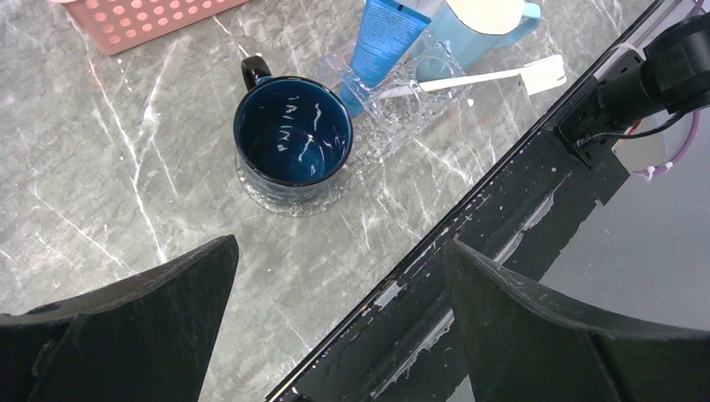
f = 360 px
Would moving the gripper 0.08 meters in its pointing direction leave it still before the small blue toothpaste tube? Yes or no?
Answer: Yes.
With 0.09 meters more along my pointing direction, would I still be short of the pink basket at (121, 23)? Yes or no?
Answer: Yes.
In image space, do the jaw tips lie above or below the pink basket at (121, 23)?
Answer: Below.
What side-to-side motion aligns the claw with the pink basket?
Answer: Left: 0.193 meters.
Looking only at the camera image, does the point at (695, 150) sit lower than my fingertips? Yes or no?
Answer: No.
